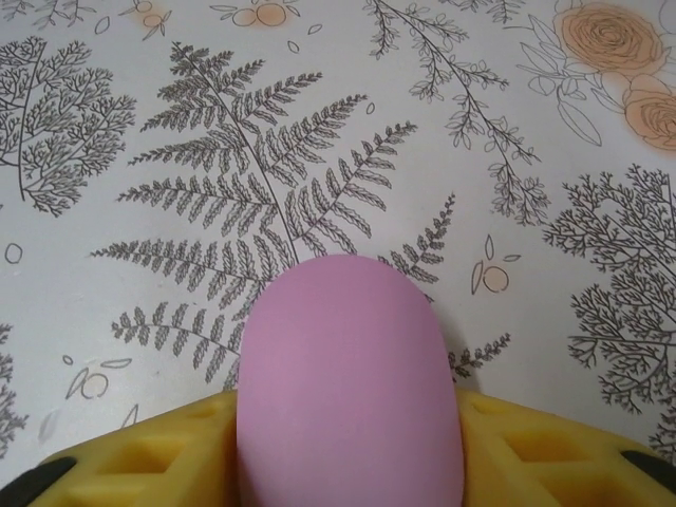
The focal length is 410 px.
Comparing the surface at x=504, y=257 with the surface at x=420, y=329, the object at greater depth is the surface at x=504, y=257.
The scene depth at the pink case near x=349, y=359 is 7.3 centimeters.
The surface at x=223, y=222 has a depth from the camera of 11.7 centimeters.
The Euclidean distance from the surface at x=498, y=431 to the pink case near x=349, y=359 measures 2.8 centimeters.
The z-distance from the camera to the surface at x=257, y=61 is 14.4 centimeters.
Relative to the camera, the surface at x=459, y=111 is deeper than the surface at x=498, y=431 by 6.7 centimeters.
In this image, the depth of the surface at x=376, y=153 is roughly 12.9 centimeters.
